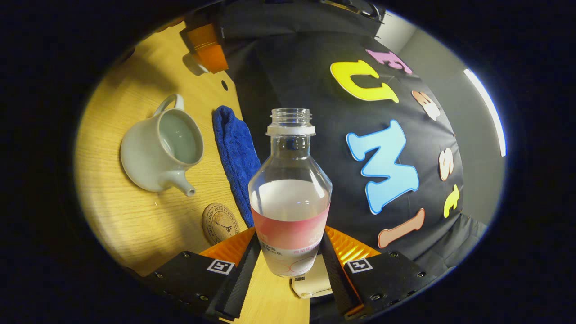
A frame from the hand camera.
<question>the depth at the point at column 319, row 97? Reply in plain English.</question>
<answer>The scene depth at the point at column 319, row 97 is 52.8cm.</answer>
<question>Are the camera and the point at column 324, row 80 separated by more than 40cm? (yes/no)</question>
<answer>Yes.</answer>
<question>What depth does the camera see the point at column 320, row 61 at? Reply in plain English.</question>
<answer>The range from the camera to the point at column 320, row 61 is 53.3cm.</answer>
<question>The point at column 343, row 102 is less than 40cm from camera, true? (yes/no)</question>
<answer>No.</answer>
